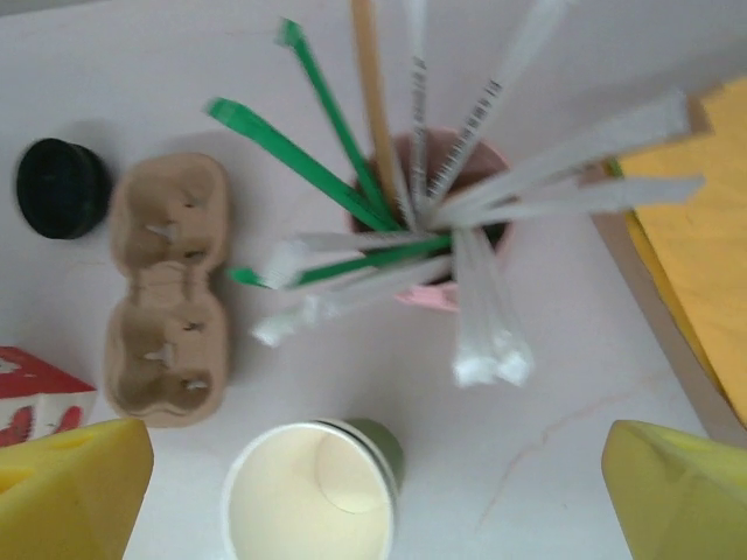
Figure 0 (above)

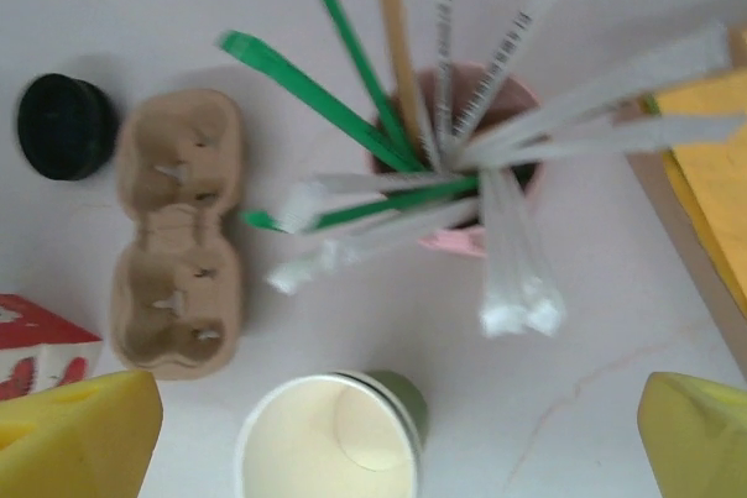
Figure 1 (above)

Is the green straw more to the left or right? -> left
